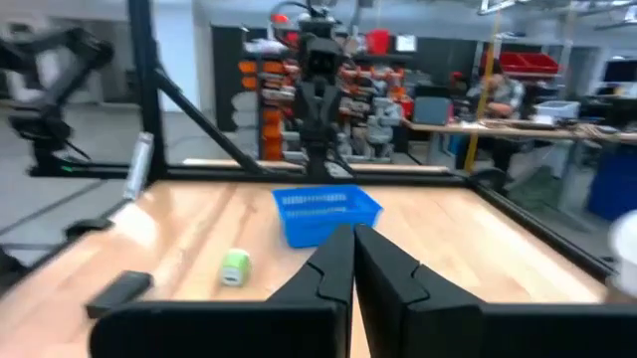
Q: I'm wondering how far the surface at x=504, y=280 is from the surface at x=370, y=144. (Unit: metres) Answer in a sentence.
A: It comes to 1.897 m.
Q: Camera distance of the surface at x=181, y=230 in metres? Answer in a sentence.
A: It's about 0.511 m away.
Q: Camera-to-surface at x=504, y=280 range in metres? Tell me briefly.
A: Close to 0.417 m.
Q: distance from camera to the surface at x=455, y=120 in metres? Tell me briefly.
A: About 2.338 m.
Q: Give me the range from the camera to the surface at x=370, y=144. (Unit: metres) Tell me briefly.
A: 2.270 m.
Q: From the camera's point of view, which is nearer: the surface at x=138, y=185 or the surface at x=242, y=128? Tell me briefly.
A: The surface at x=138, y=185, by the look of it.
